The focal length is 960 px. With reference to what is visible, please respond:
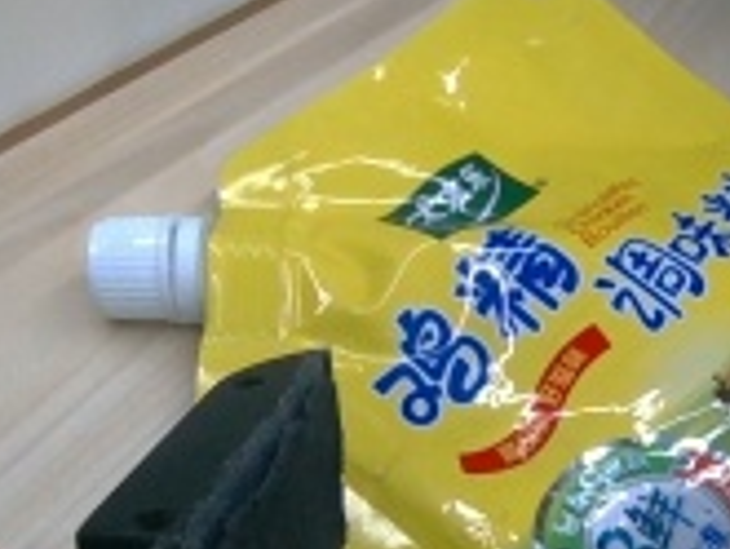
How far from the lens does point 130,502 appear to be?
74mm

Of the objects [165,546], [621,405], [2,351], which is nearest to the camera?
[165,546]

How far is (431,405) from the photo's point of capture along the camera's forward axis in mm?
176

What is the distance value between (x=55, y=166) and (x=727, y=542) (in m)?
0.167

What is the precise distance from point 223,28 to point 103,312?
10.1 centimetres

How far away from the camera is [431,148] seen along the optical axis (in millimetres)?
223

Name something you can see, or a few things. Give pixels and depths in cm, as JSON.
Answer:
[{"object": "pouch", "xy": [626, 289], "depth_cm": 18.4}]

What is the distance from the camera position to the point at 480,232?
0.649 feet

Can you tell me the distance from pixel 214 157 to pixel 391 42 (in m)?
0.065

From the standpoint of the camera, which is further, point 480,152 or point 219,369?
point 480,152

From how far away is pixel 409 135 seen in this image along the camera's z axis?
226 millimetres

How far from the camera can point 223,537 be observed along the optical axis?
0.072 m

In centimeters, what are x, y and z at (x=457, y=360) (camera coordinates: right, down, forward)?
(1.8, 1.6, 18.1)

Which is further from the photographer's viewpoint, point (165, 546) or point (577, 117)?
point (577, 117)

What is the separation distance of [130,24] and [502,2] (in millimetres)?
88

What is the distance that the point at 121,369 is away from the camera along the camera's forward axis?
0.647ft

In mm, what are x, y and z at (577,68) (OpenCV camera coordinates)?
(54, -52, 241)

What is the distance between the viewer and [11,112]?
0.229 meters
